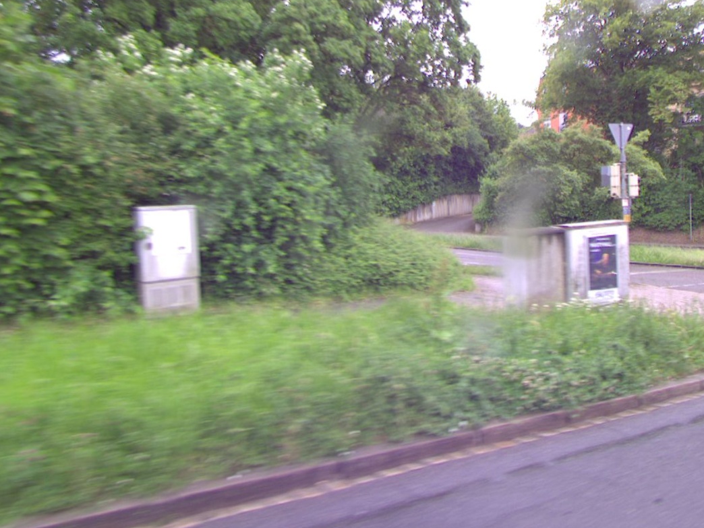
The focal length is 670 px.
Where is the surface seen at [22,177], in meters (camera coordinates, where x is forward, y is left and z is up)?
(8.16, 3.77, 0.98)

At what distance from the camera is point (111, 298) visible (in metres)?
8.96

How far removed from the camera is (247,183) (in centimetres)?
999

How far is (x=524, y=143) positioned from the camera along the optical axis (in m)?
29.9

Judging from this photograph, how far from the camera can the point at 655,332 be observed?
6690mm

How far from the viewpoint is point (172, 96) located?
9.90 m

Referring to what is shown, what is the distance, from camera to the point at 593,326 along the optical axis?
6.35 meters

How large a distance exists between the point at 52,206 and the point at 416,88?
1721 centimetres

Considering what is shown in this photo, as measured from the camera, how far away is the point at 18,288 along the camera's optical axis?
27.8ft

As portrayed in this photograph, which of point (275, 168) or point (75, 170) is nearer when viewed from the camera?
point (75, 170)

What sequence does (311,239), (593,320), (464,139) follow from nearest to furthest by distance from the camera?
1. (593,320)
2. (311,239)
3. (464,139)

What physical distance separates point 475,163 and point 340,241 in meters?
47.4

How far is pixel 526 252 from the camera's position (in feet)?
24.8

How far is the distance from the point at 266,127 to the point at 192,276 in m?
2.57

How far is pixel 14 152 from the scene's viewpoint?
8.32m

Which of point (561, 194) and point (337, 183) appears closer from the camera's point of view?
point (337, 183)

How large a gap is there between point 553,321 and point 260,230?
537cm

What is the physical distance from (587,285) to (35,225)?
22.2 ft

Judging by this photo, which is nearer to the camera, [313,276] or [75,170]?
[75,170]

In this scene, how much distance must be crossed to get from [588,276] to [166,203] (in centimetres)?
605

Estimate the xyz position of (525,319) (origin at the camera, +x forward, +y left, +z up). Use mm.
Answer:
(6346, -1680, -520)

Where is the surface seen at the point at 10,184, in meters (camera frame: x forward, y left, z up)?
(8.18, 3.92, 0.90)

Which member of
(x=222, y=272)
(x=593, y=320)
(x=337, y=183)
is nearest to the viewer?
(x=593, y=320)
